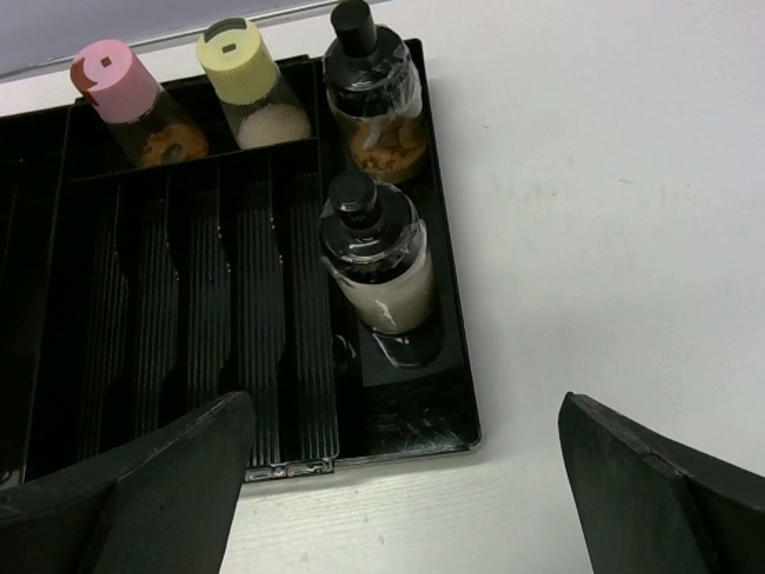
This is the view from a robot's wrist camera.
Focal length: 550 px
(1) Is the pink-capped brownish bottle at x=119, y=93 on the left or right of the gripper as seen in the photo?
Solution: Left!
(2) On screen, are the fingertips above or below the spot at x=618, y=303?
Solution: In the picture, the fingertips are below the spot at x=618, y=303.
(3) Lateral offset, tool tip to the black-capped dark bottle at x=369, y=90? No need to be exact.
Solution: It comes to 2 cm left.
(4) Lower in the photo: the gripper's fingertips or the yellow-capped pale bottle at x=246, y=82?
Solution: In the photo, the gripper's fingertips appear lower than the yellow-capped pale bottle at x=246, y=82.
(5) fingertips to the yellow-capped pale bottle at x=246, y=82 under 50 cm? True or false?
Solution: True
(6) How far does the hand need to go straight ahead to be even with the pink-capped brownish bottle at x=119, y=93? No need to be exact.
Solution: 29 cm along the approach axis.
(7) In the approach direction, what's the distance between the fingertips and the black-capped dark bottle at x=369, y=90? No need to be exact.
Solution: That'd be 26 cm.
